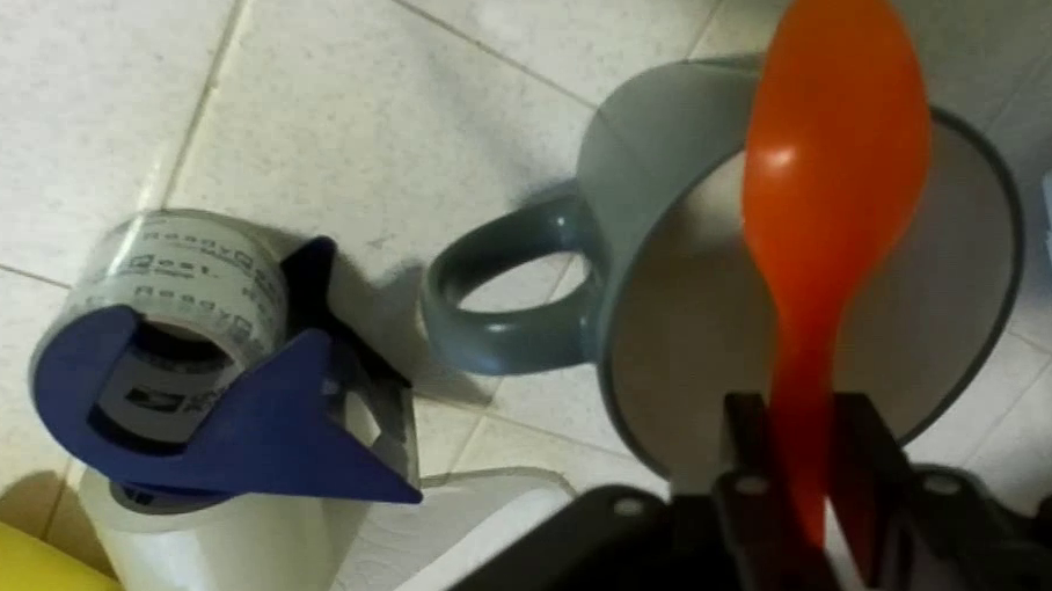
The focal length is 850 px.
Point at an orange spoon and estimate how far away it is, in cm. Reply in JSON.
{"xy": [841, 116], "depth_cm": 13.7}
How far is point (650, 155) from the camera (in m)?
0.178
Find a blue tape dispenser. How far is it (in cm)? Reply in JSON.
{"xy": [146, 398], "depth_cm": 21.7}
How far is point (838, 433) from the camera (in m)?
0.157
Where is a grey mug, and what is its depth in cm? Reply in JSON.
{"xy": [660, 319], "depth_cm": 17.2}
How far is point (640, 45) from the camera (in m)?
0.236
